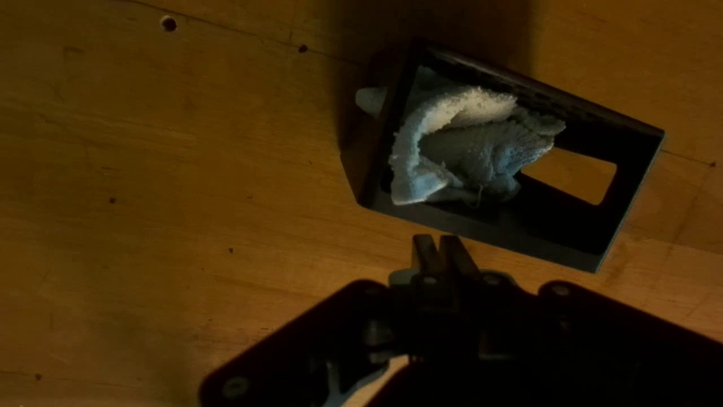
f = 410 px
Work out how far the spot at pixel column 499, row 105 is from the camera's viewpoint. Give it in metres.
Around 0.219 metres
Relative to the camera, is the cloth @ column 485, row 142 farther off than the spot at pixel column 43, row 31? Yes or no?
No
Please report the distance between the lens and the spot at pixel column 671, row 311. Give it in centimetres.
Around 40.6 centimetres
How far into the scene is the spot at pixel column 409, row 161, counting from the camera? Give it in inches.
Around 7.6 inches
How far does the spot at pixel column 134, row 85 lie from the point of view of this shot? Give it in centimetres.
Around 28.9 centimetres
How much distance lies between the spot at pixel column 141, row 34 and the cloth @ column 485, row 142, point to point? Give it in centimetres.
Around 23.7 centimetres
